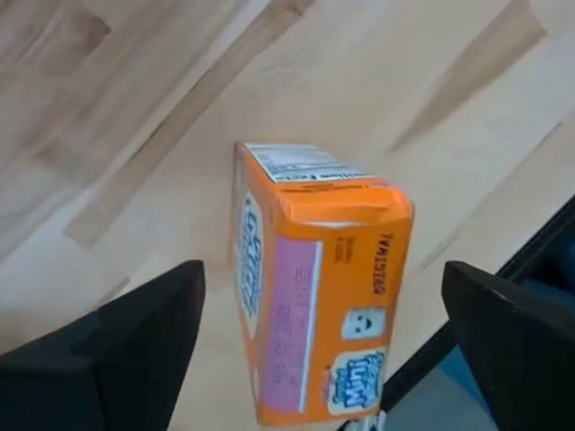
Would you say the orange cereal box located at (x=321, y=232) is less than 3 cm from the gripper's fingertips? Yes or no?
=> yes
